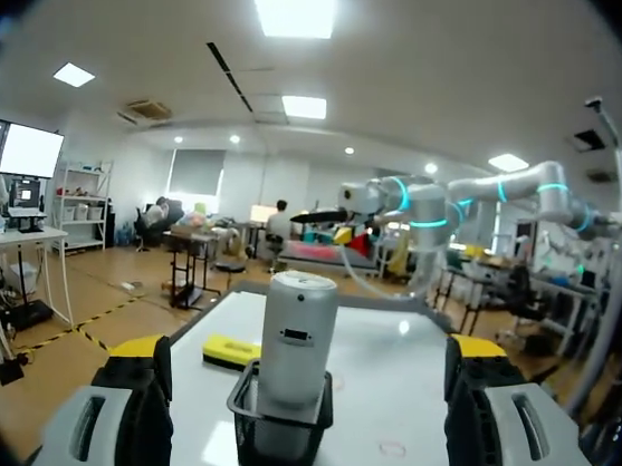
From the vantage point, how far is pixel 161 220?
439.4 centimetres

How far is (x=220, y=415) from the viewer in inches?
7.97

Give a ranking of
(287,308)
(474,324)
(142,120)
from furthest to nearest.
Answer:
1. (142,120)
2. (474,324)
3. (287,308)

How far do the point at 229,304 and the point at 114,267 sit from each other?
11.187 ft

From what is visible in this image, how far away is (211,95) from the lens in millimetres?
2765

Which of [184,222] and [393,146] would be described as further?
[393,146]

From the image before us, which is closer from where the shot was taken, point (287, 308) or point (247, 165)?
point (287, 308)

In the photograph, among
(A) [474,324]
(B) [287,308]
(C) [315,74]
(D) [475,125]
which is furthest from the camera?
(D) [475,125]

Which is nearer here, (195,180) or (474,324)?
(474,324)

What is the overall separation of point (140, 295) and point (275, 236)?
103.52 inches

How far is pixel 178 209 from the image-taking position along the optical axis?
15.628 feet

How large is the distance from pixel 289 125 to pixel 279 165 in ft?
4.46

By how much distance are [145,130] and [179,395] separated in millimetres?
5324

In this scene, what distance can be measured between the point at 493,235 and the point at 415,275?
3612 mm

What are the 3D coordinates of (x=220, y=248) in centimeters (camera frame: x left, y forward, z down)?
(150.1, 373.0, 24.7)

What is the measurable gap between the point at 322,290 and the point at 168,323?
6.904 feet

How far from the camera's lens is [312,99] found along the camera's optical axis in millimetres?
2780

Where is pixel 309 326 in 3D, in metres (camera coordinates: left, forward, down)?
(0.001, 0.134, 0.056)

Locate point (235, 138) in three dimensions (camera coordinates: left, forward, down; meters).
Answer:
(1.519, 4.313, -1.898)

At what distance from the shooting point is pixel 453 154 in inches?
144.41

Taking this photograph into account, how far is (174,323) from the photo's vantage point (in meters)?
1.71

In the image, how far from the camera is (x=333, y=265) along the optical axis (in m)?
1.58

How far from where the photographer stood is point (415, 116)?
275.5 centimetres
